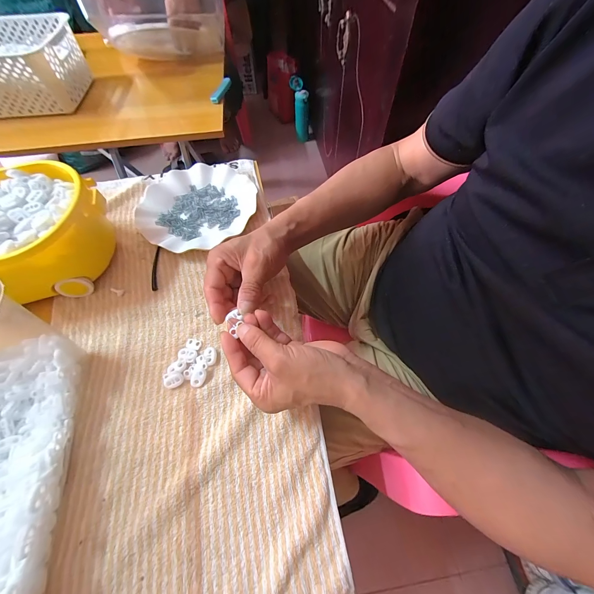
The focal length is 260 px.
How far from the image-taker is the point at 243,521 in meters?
0.25

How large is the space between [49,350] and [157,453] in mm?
163

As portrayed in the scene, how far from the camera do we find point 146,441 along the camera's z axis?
11.30 inches

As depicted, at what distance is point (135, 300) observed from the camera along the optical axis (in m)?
0.37

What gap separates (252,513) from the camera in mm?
256

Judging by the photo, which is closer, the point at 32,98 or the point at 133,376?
the point at 133,376

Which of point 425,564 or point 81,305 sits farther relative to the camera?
point 425,564

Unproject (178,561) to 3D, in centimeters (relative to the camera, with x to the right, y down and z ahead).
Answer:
(-10.8, 24.3, 24.2)

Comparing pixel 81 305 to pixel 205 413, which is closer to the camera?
pixel 205 413

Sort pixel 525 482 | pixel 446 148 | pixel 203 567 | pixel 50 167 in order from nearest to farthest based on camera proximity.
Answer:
pixel 525 482 < pixel 203 567 < pixel 446 148 < pixel 50 167

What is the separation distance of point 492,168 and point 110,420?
18.22 inches

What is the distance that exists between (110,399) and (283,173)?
130.8cm

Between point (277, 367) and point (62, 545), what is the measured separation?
0.27 meters

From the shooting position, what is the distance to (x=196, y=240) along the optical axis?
40.5cm

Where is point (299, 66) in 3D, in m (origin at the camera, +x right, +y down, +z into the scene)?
(0.011, -1.107, 1.270)

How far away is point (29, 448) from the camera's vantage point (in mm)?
262

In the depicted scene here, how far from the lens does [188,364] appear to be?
0.32 meters

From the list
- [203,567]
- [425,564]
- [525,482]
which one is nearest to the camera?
[525,482]

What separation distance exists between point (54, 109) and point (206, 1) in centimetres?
47.5

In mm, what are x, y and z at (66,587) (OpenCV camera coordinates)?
(-205, 258, 235)

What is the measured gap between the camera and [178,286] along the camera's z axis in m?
0.38

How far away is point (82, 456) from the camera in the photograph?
28.3 cm

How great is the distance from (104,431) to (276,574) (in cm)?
22.5
